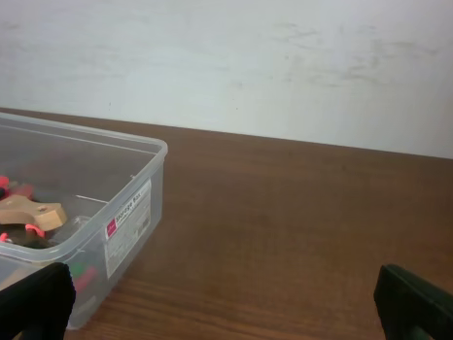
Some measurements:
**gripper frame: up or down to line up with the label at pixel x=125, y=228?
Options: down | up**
down

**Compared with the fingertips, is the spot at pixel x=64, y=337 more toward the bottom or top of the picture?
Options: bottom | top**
bottom

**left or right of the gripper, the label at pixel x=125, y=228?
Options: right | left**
left

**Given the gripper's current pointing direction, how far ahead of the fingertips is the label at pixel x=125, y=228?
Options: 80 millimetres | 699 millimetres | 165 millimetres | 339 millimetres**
165 millimetres

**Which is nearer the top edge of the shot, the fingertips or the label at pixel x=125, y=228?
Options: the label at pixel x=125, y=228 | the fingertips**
the label at pixel x=125, y=228

